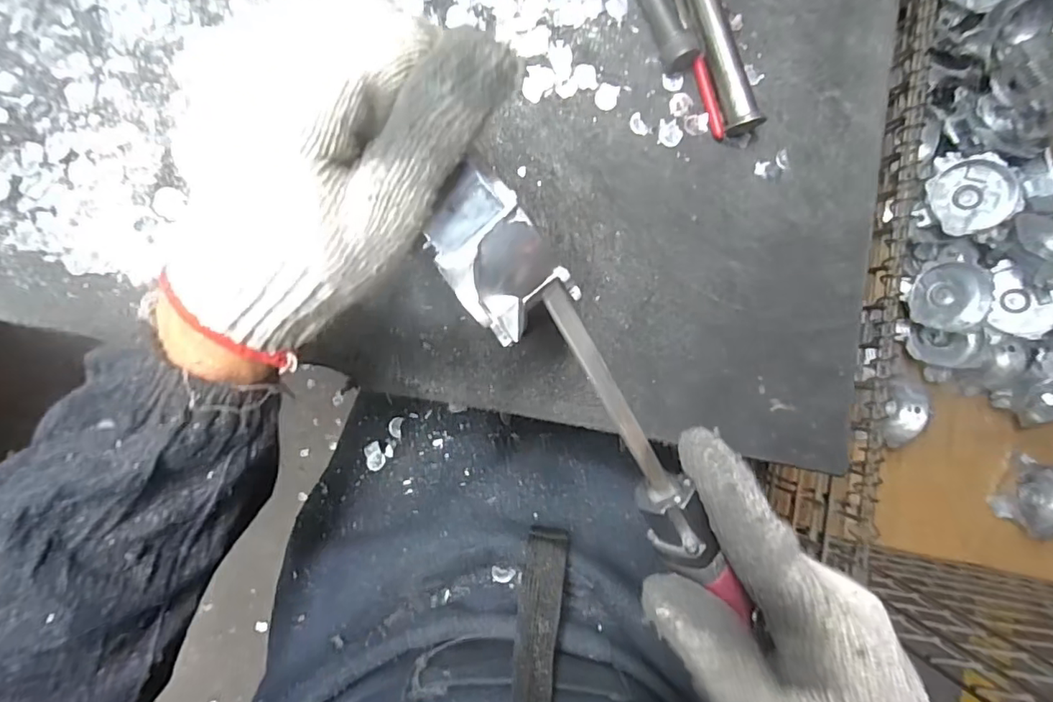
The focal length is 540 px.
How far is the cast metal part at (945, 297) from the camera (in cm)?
94.6
